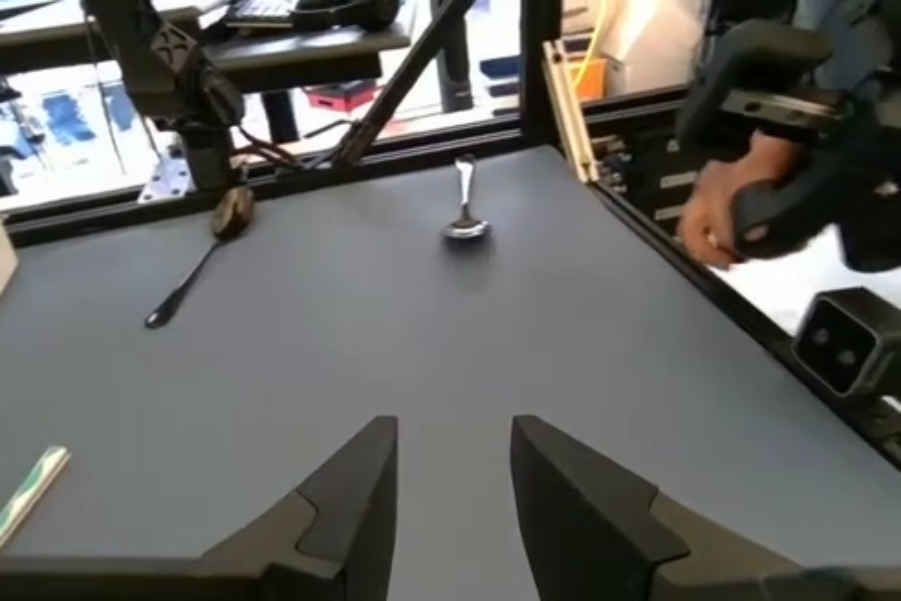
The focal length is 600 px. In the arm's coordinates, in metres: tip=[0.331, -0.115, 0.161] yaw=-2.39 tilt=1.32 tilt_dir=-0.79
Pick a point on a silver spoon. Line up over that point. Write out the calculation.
Silver spoon: pixel (467, 228)
Going straight down, the gripper lands: below the image
Error right in the image ≈ 0.035 m
Error up in the image ≈ 0.397 m
Image right, in the arm's axes = (cos(yaw), sin(yaw)) = (cos(-2.39), sin(-2.39)) = (-0.731, -0.683)
Image up, in the arm's axes = (-sin(yaw), cos(yaw)) = (0.683, -0.731)
Move = error right × image right + error up × image up = 0.035 × (-0.731, -0.683) + 0.397 × (0.683, -0.731) = (0.246, -0.314) m
Target = tip + move = (0.331, -0.115) + (0.246, -0.314) = (0.577, -0.429) m
Distance to move = √(0.246² + (-0.314)²) = 0.399 m
Lined up already (within 0.02 m)? 0.399 ≥ 0.02, so no
